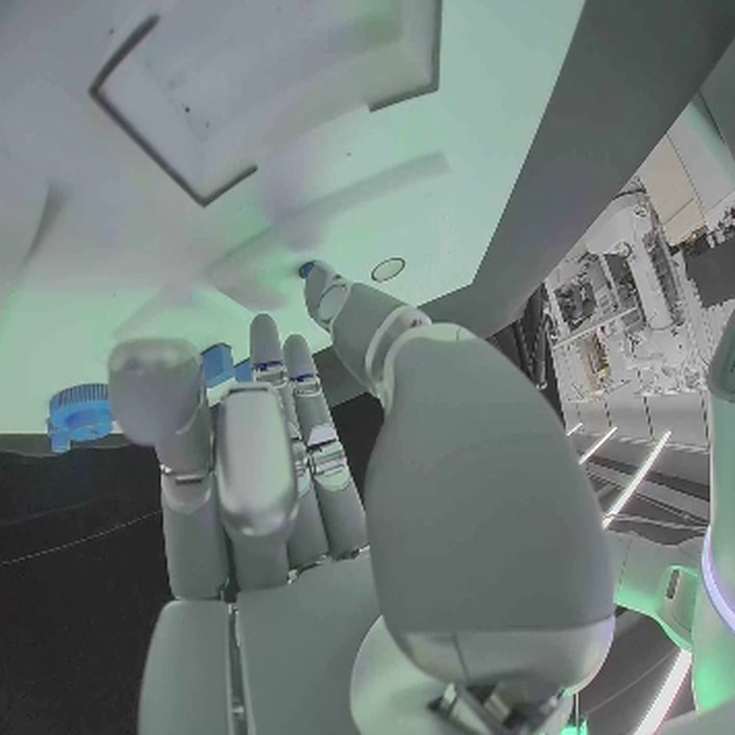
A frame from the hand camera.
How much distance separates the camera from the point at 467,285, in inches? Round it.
10
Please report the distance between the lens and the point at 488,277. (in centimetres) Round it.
26
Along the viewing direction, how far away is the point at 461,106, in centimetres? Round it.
8
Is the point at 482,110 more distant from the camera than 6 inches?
no
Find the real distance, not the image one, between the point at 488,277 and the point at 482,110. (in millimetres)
190
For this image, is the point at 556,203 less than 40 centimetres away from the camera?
yes
